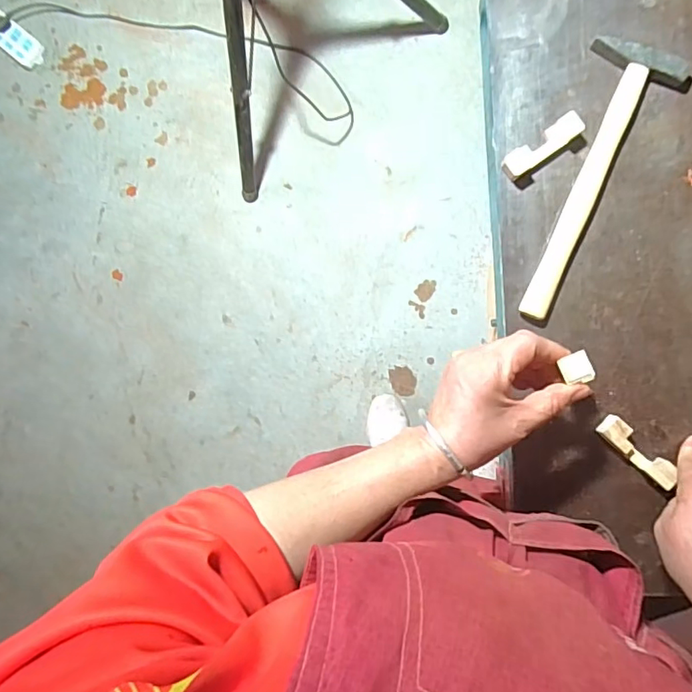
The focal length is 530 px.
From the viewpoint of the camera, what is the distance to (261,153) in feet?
4.411

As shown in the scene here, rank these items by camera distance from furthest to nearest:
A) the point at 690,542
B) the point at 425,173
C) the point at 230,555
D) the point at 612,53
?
the point at 425,173, the point at 612,53, the point at 690,542, the point at 230,555

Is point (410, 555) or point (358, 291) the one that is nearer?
point (410, 555)

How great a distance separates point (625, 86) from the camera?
51.3 cm

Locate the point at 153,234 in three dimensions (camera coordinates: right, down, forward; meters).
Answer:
(-0.502, -0.291, 1.376)

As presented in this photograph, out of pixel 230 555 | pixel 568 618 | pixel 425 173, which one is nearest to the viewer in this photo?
pixel 568 618

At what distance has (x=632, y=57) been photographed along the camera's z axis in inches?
20.00

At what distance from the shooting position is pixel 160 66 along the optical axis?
1360mm

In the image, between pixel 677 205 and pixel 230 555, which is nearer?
pixel 230 555

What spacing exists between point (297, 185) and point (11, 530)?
1.198 metres

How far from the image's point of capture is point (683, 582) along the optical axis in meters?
0.424

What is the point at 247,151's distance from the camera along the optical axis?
3.948ft

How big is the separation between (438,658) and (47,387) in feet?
4.831

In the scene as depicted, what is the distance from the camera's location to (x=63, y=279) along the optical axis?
1409 mm

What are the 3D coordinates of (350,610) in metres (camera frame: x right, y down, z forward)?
(0.002, 0.105, 0.212)

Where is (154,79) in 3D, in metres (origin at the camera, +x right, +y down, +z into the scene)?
(-0.496, -0.691, 1.363)

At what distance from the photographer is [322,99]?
4.328ft

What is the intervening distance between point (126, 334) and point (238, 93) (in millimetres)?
681

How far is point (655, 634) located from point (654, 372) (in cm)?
23.8

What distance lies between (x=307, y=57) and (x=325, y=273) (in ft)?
1.772

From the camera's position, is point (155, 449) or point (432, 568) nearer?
point (432, 568)

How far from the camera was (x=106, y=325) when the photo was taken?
4.563 ft

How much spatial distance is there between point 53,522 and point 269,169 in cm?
110.3
